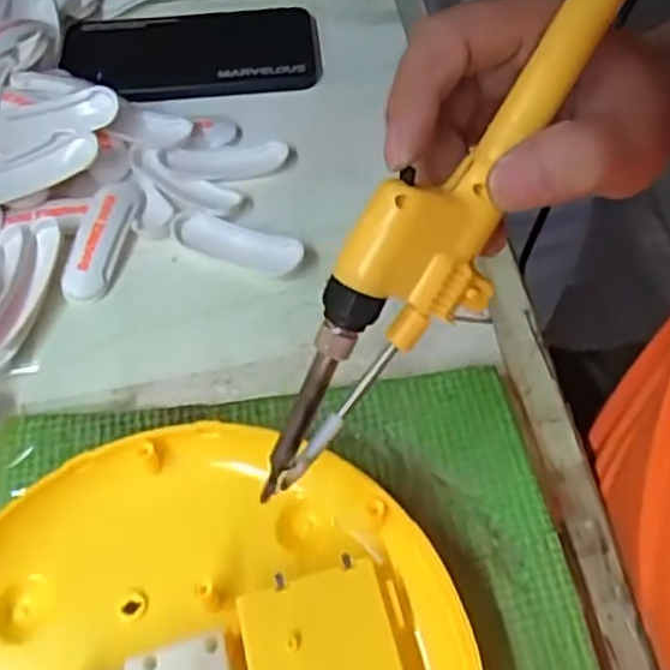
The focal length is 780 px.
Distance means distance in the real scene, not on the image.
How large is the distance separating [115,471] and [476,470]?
141 millimetres

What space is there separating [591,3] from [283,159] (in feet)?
0.752

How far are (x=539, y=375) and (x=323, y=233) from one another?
0.423 feet

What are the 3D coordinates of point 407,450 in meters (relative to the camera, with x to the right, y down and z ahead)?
(0.030, 0.045, 0.336)

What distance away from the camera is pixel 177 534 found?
306 millimetres

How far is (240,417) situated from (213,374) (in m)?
0.033

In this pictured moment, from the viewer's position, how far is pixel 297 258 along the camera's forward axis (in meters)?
0.391

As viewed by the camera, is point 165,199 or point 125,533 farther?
point 165,199

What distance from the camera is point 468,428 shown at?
1.113 ft

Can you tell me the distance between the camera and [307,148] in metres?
0.441

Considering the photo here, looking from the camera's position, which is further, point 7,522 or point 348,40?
point 348,40

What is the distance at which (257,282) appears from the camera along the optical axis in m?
0.392

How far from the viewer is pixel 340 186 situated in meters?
0.424

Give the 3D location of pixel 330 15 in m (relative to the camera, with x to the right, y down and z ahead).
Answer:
(-0.003, -0.221, 0.508)

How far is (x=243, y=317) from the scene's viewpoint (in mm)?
387

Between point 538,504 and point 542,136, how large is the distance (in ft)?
0.523

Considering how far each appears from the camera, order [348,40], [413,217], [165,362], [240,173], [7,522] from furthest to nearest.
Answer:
[348,40] → [240,173] → [165,362] → [7,522] → [413,217]

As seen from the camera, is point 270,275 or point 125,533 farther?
point 270,275

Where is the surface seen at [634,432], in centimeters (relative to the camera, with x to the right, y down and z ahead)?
(12.7, 3.9, 34.1)

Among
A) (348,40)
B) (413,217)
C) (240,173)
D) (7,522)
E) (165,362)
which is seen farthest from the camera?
(348,40)

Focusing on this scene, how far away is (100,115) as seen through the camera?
1.321 ft

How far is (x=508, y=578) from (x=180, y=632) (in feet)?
0.392

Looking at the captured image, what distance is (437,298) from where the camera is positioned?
24.3 centimetres
